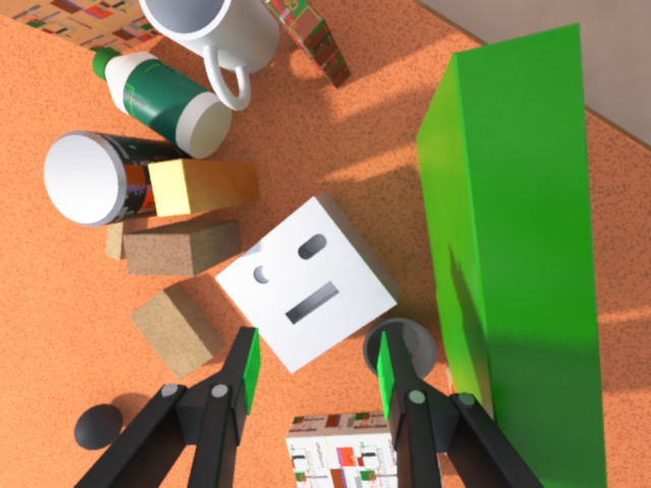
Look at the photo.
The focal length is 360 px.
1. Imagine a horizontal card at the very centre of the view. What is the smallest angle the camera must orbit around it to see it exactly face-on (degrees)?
16
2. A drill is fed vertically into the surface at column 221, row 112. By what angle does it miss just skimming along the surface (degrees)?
0
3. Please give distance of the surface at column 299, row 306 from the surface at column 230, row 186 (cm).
12.8
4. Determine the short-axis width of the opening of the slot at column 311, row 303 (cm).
1.3
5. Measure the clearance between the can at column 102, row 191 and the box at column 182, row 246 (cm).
1.0
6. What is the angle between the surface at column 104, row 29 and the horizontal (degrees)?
90
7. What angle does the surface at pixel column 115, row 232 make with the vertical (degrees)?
90
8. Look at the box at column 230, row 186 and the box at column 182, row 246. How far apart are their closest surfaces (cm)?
1.7
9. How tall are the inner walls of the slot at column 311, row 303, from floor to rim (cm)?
2.5
